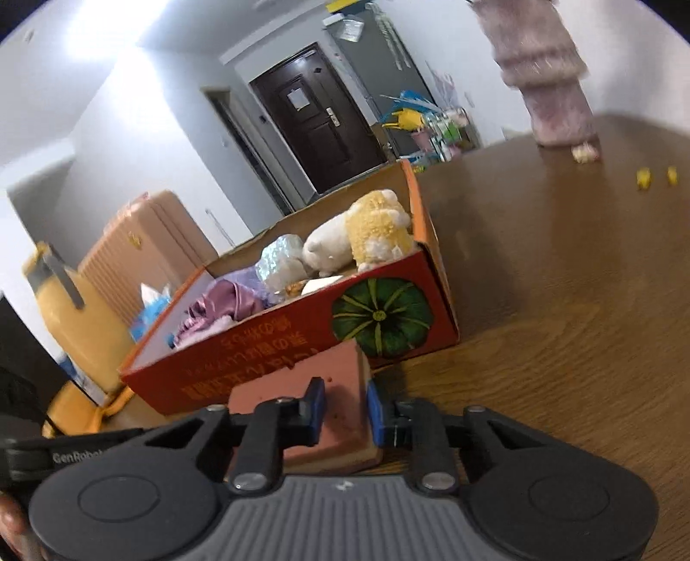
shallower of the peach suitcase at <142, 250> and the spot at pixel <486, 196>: the spot at pixel <486, 196>
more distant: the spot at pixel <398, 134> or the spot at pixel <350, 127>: the spot at pixel <350, 127>
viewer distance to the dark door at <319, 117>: 391.1 centimeters
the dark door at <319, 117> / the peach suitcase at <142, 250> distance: 430.0 centimeters
